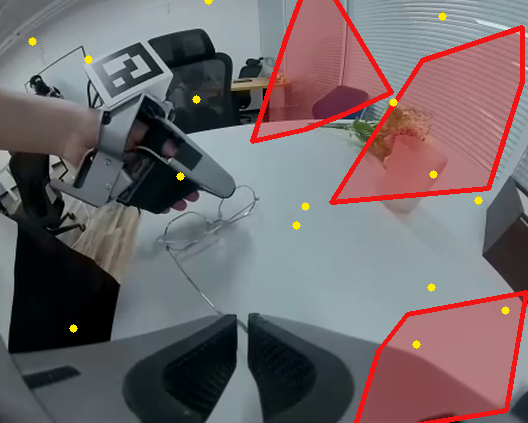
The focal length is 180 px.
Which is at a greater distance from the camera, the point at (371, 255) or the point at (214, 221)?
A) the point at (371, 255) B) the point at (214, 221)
B
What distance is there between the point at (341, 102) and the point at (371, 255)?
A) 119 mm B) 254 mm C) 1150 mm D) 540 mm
C
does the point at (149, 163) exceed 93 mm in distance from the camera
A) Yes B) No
A
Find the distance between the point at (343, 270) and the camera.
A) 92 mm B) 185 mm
B
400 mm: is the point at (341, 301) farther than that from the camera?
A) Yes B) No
B
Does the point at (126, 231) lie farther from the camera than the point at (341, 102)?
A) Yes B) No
A
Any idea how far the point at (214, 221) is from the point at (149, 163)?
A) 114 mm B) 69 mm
A
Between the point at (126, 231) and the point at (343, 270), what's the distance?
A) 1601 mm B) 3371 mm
A
